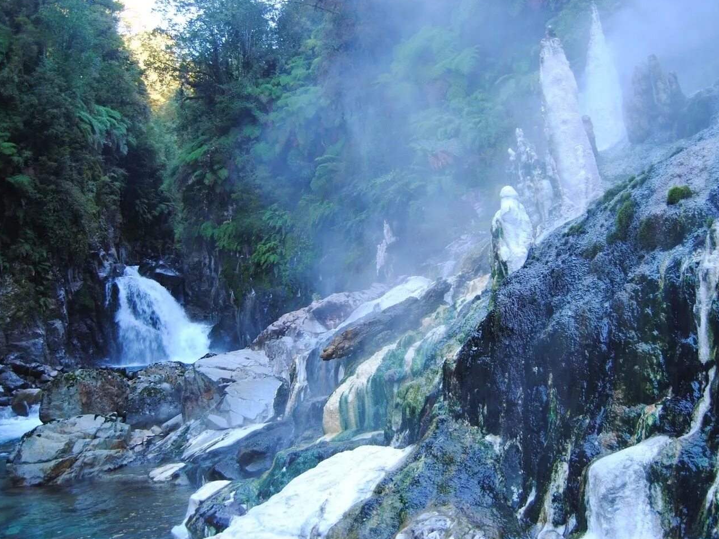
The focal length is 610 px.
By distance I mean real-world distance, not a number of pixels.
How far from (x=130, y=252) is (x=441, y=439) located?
27.4 meters

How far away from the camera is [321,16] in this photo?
26.4 m

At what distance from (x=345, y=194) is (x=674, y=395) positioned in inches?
697

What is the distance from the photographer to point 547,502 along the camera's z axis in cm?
433

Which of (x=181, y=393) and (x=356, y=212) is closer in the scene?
(x=181, y=393)

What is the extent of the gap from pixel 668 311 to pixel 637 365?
439 mm

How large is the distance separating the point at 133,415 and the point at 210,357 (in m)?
2.69

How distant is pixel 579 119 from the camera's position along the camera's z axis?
10.6m

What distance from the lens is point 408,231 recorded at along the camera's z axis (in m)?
18.0

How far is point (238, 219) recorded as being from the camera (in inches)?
990

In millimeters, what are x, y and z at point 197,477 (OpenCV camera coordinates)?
(-2619, 3359, 9766)

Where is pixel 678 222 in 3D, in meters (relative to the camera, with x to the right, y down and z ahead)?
(2.47, -0.37, 4.71)

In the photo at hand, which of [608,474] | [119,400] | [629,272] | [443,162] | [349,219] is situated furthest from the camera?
[349,219]

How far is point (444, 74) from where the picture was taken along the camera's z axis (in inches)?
741

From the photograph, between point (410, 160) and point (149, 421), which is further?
point (410, 160)

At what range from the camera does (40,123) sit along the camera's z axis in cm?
2241

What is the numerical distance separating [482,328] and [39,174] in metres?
22.2

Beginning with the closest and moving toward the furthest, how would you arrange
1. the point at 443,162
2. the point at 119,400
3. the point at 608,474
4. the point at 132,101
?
the point at 608,474 < the point at 119,400 < the point at 443,162 < the point at 132,101

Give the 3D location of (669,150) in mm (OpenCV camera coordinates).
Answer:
(4804, -1846, 9428)

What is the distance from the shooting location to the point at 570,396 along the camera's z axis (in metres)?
4.66

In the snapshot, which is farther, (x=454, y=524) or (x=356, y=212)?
(x=356, y=212)

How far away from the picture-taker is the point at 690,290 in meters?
4.12

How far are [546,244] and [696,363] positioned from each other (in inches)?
103
